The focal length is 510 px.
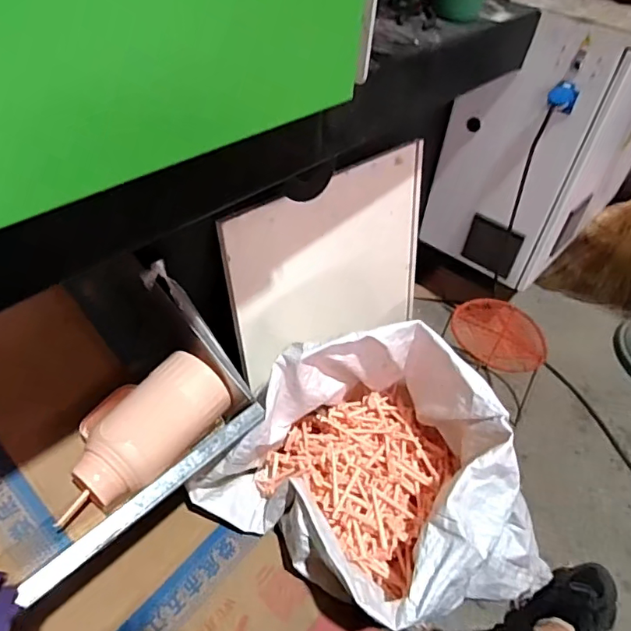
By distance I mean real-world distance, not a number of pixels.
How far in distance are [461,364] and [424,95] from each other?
1.730 feet

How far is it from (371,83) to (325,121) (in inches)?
4.19

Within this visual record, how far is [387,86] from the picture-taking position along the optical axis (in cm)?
77.6

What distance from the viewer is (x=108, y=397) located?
855 mm

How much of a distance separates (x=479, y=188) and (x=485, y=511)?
0.864 metres

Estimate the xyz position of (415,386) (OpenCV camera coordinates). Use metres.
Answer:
(0.180, 0.128, 0.918)

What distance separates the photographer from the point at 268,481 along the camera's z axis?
0.912 metres

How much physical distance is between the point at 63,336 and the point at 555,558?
1.075 m

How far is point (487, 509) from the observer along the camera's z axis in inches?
28.98

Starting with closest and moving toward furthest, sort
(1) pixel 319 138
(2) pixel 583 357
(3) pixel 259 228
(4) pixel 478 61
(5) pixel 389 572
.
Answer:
(1) pixel 319 138, (5) pixel 389 572, (3) pixel 259 228, (4) pixel 478 61, (2) pixel 583 357

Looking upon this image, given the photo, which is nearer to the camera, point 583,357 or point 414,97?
point 414,97

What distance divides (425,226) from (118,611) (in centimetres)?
118.2

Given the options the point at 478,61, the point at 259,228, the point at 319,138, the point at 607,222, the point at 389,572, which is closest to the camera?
the point at 319,138

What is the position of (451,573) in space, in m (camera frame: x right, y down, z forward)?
(0.182, 0.346, 0.683)

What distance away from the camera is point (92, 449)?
0.756 meters

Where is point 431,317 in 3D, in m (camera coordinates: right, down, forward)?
(0.352, 0.006, 1.548)

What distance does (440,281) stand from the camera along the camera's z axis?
5.368 feet

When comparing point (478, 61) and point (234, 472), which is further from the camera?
point (478, 61)

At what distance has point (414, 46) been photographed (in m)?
0.791

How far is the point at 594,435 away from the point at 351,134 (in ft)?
3.408

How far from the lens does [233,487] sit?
2.961 ft

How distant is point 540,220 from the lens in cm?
127.0
